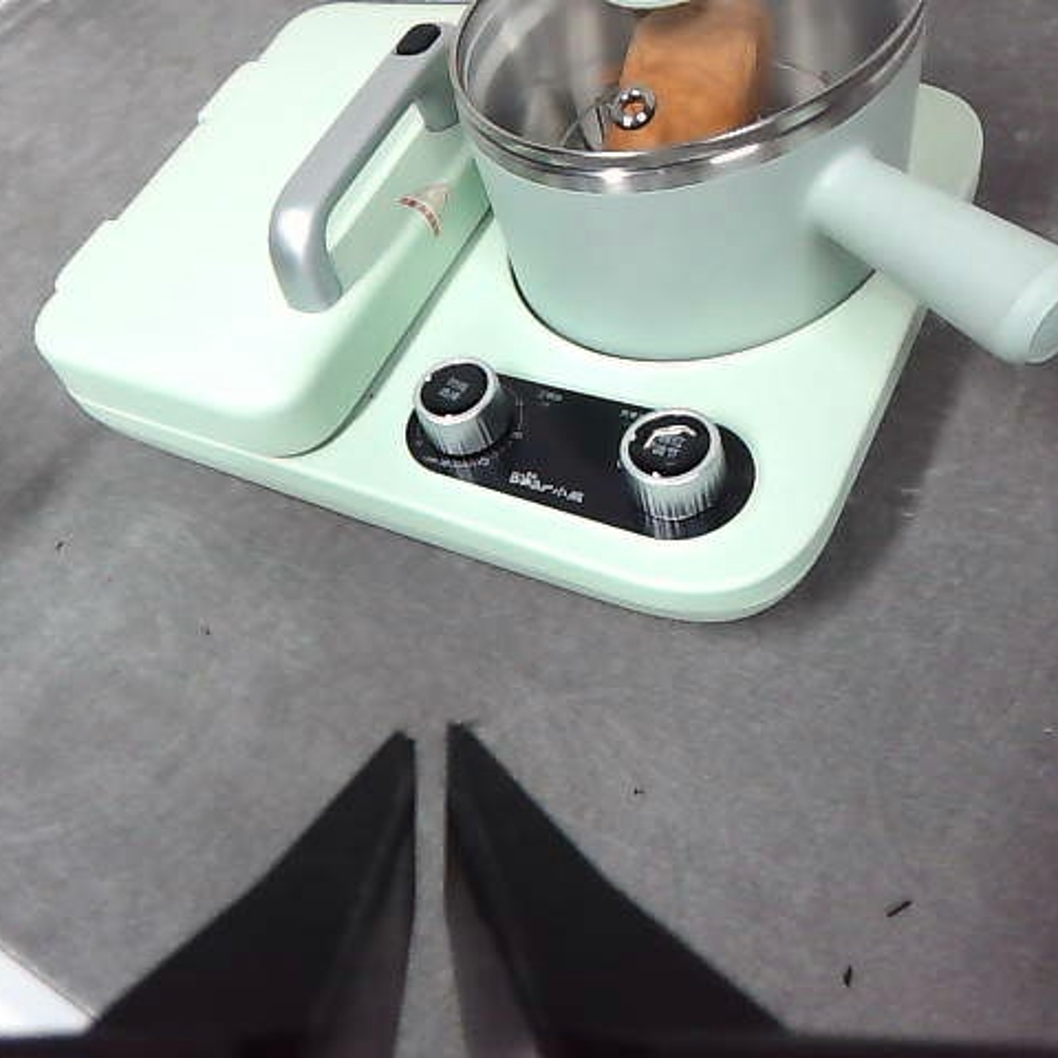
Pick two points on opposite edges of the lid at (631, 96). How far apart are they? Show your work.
Physical size ≈ 13.3 cm
Endpoints: (459, 96), (871, 96)
Size in pixels = 871 − 459 = 412 px
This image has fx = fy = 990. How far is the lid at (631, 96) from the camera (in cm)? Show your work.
Distance = focal length × physical size ÷ size in pixels = 990 × 13.3 ÷ 412 = 32.0 cm
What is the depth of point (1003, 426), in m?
0.376
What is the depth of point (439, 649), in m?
0.398
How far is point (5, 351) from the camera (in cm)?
60.1
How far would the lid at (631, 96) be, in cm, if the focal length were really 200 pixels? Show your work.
Distance = focal length × physical size ÷ size in pixels = 200 × 13.3 ÷ 412 = 6.5 cm
